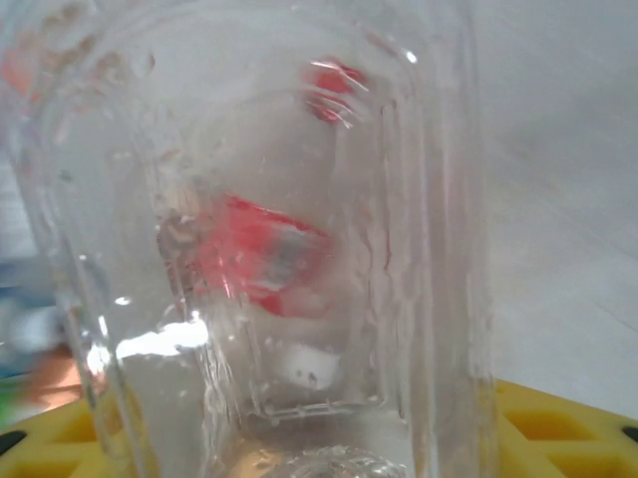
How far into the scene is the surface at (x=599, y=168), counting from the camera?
7.8 in
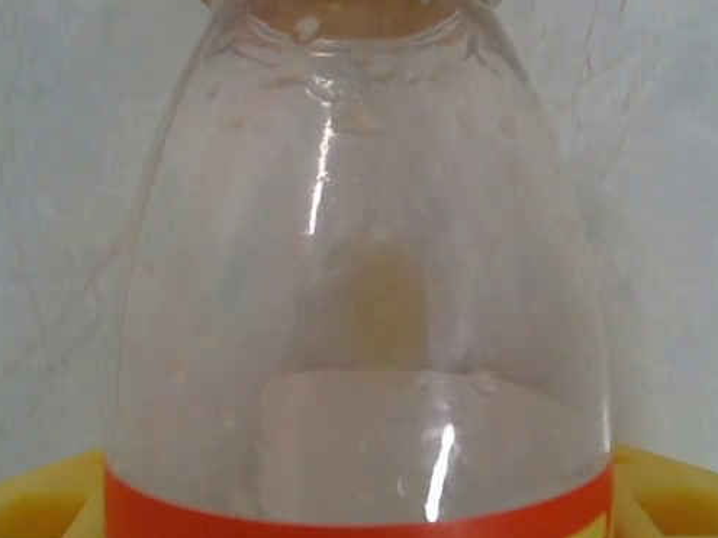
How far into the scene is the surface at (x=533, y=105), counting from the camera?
3.6 in
